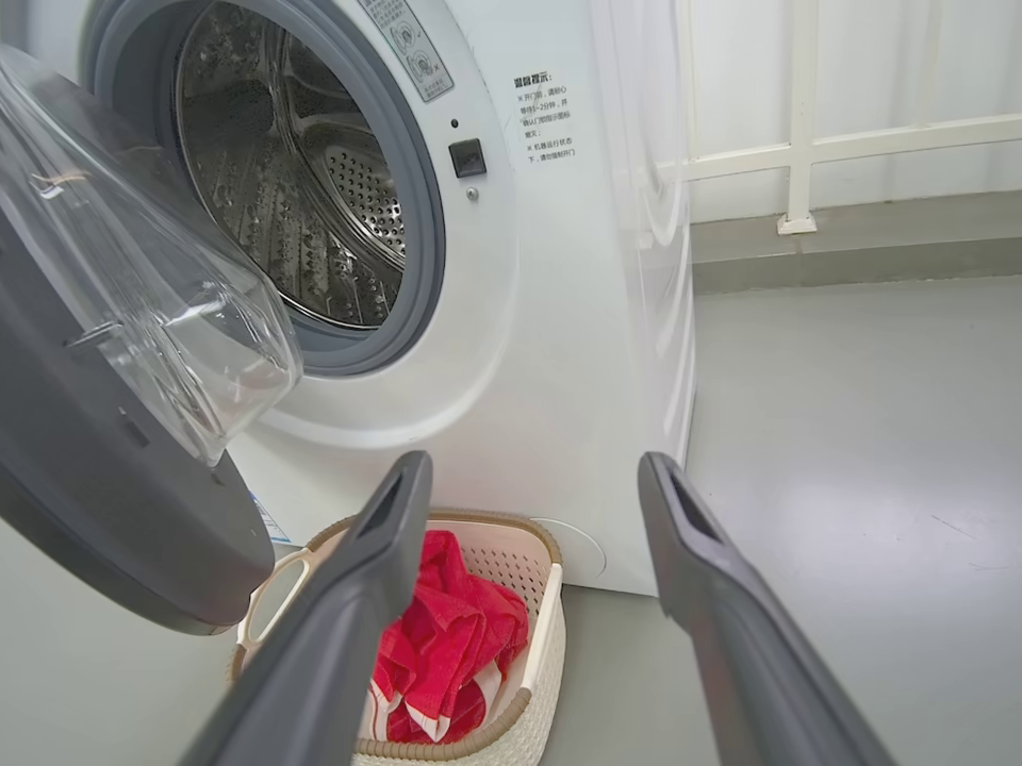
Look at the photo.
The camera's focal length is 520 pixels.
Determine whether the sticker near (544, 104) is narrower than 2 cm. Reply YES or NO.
NO
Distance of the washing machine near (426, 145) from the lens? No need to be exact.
About 37 cm
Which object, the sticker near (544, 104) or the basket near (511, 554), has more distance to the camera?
The basket
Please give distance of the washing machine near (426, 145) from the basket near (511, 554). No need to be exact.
About 40 cm
